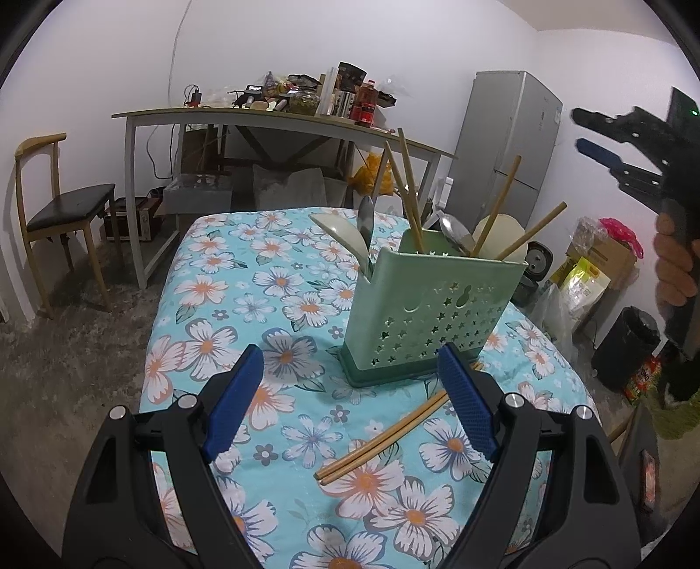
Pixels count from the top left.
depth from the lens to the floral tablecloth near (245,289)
Its depth is about 0.32 meters.
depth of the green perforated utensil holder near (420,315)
Its depth is about 0.23 meters.
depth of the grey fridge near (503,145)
Its depth is about 1.57 meters.
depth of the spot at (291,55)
Its depth is about 1.46 meters.
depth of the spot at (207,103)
Its depth is about 1.07 meters.
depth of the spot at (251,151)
Its depth is about 1.61 meters.
